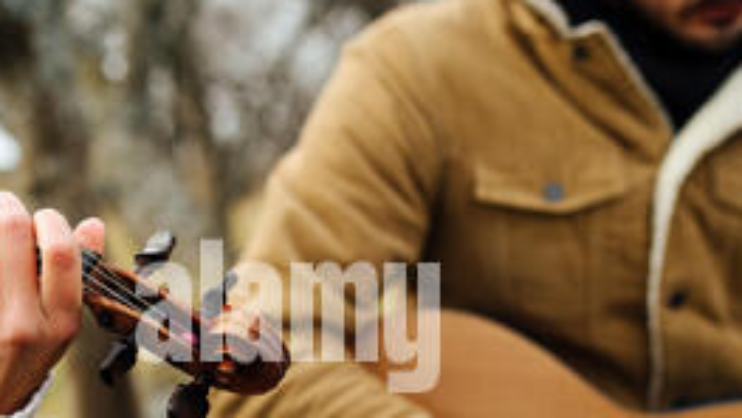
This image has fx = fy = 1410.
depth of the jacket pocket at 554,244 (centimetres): 100.8
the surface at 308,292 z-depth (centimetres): 94.4
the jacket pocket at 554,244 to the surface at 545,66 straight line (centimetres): 12.8
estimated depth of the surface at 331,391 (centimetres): 93.1
